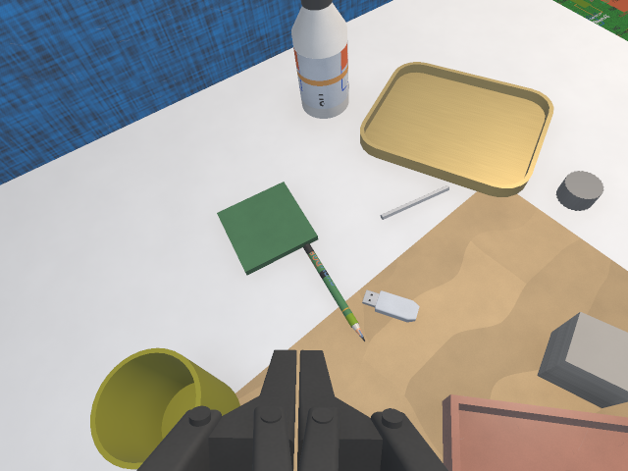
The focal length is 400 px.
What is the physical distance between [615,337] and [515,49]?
0.383 m

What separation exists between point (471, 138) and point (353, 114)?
0.135 m

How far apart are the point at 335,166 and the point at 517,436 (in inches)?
11.51

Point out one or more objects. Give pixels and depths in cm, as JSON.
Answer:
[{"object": "bottle", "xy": [321, 58], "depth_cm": 40.6}, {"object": "cap", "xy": [579, 190], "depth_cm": 37.3}, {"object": "pen", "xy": [333, 289], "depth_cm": 35.7}, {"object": "tile", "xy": [266, 228], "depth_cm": 39.8}, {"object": "mug", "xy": [150, 403], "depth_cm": 29.8}, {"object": "USB stick", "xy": [392, 305], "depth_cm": 34.4}]

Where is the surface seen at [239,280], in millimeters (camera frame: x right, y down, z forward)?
(-70, 42, 380)

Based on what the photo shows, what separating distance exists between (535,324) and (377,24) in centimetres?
43.9

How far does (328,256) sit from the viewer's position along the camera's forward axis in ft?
1.261

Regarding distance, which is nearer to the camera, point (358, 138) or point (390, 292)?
point (390, 292)

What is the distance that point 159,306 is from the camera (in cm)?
37.4

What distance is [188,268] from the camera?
1.285 ft

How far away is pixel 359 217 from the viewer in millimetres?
403

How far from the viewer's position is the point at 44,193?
1.499ft

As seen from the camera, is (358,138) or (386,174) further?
(358,138)

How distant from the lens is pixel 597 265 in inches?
13.93

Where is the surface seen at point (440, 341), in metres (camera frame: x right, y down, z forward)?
(0.104, 0.088, 0.333)

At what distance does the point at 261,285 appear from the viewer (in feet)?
1.233

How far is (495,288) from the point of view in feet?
1.154
